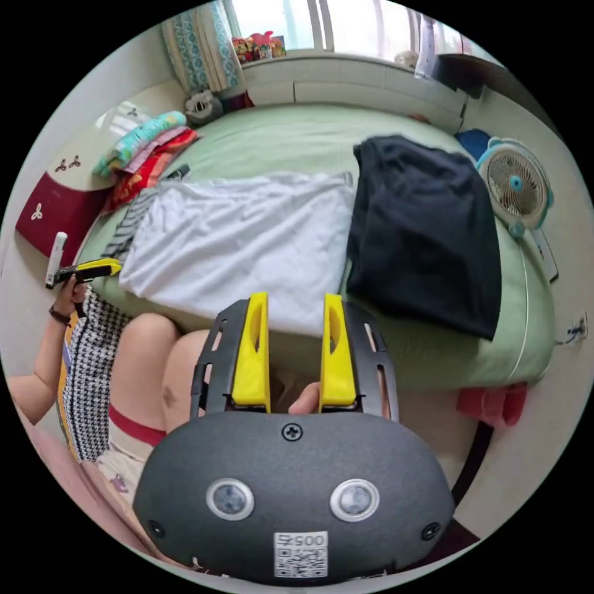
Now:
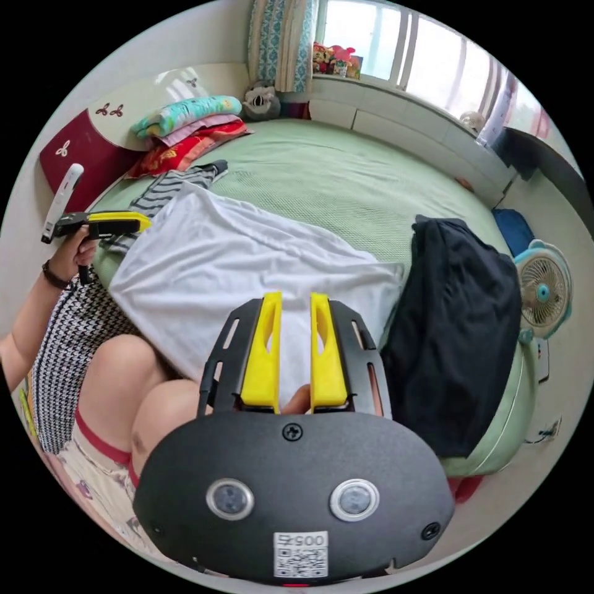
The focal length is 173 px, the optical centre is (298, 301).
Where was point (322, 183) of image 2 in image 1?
[274, 151]
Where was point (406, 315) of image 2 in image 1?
[358, 208]
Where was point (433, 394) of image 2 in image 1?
[393, 242]
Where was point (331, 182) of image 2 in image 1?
[281, 148]
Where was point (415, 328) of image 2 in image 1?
[365, 210]
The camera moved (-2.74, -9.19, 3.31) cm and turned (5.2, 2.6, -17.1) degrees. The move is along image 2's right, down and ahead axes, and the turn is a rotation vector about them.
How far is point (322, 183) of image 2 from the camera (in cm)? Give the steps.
Match in image 1: (274, 151)
Lens distortion: too large to triangulate
Estimated depth ~ 40.6 cm
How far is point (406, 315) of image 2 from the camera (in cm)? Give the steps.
Match in image 1: (358, 208)
Lens distortion: too large to triangulate
Estimated depth ~ 17.8 cm
